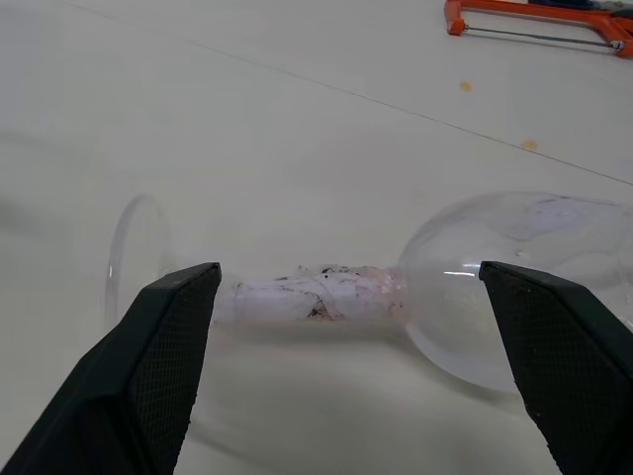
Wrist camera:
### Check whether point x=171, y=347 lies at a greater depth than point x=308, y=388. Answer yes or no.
No

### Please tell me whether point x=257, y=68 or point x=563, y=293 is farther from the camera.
point x=257, y=68

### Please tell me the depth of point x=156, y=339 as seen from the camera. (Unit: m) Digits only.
0.065

